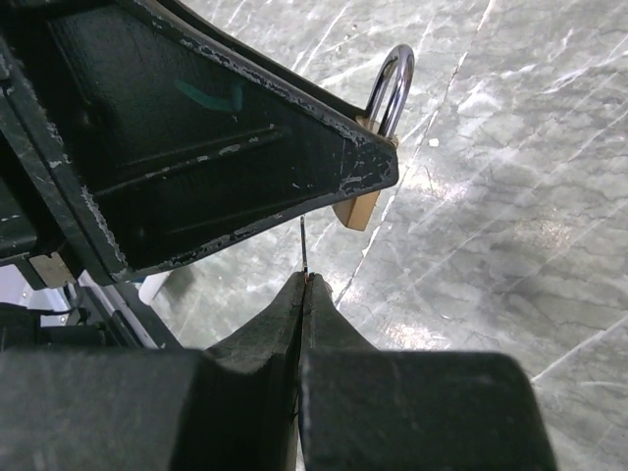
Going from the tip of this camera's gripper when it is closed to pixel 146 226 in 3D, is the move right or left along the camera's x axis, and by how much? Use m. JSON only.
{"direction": "left", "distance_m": 0.041}

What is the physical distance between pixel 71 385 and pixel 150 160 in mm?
74

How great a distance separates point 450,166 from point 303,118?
0.534 ft

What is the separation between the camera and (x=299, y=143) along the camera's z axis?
105mm

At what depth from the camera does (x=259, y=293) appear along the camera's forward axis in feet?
1.05

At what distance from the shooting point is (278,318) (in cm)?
9.7

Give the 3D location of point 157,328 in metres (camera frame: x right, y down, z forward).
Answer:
(-0.172, 0.099, 0.402)

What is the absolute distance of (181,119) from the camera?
9.5 cm

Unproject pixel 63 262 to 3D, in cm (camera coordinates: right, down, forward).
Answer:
(-5.9, 0.7, 8.7)

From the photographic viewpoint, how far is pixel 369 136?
0.352 feet

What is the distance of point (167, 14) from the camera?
0.08 metres

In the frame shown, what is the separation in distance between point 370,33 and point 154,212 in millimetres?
256

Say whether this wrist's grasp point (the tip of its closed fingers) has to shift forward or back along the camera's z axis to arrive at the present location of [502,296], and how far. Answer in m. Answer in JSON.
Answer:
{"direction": "forward", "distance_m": 0.061}

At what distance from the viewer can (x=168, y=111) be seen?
0.09 m

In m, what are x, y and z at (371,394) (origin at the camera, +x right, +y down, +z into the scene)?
(0.004, 0.013, 0.031)

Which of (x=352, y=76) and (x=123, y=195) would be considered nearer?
(x=123, y=195)

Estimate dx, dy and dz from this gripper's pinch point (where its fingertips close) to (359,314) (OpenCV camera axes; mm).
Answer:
(31, 36, 112)

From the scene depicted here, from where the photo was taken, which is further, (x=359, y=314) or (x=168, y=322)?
(x=168, y=322)

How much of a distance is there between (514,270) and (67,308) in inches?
21.15

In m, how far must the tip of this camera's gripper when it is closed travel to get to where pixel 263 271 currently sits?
0.18

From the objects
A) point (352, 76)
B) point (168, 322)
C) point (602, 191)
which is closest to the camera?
point (602, 191)

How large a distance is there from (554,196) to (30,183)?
22.3 centimetres

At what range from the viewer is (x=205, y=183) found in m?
0.10

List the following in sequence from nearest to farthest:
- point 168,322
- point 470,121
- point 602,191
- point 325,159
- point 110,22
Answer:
point 110,22
point 325,159
point 602,191
point 470,121
point 168,322

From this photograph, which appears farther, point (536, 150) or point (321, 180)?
point (536, 150)

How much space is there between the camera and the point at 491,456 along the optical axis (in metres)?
0.03

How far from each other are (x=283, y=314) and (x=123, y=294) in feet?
1.40
